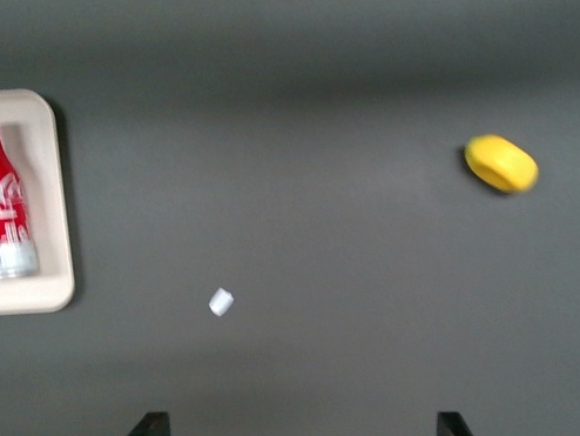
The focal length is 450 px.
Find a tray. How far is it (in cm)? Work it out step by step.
Pixel: (25, 118)
Endpoints: (9, 91), (9, 313)
Span in the image = 313 - 91 = 222 px
Physical span ≈ 27.4 cm
Depth = focal length · physical span / span in the image = 450 · 27.4 / 222 = 55.5 cm
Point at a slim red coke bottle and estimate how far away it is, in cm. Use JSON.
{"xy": [9, 257], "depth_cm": 52.5}
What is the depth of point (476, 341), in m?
0.573
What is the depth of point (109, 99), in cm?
54.7
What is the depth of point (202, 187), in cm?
55.7
